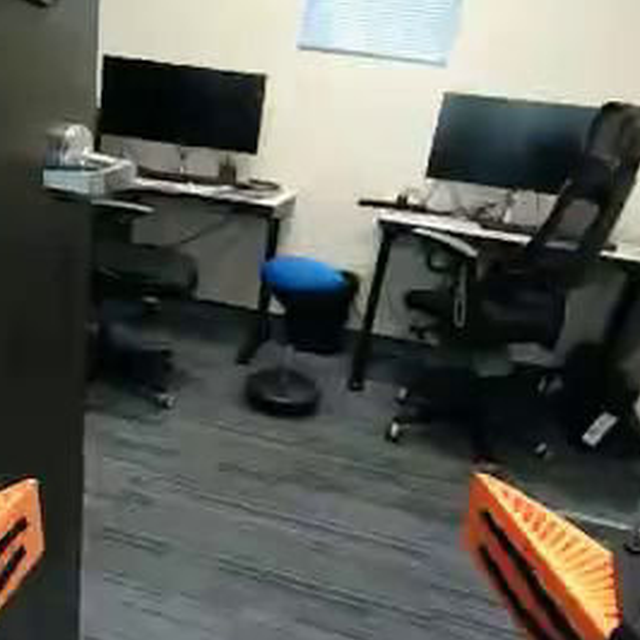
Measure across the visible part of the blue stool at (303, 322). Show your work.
Actual size ≈ 61.3 cm
Edge pixels: (290, 414), (312, 261)
Apparent size = √((312 - 290)² + (414 - 261)²) = 155 px
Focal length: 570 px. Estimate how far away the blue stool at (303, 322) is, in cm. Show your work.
Depth = focal length · actual size / apparent size = 570 · 61.3 / 155 = 225.4 cm
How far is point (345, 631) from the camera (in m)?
1.348
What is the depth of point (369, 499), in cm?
185.9
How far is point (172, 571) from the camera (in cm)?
145.8
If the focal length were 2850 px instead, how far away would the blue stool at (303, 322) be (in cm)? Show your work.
Depth = focal length · actual size / apparent size = 2850 · 61.3 / 155 = 1127.1 cm
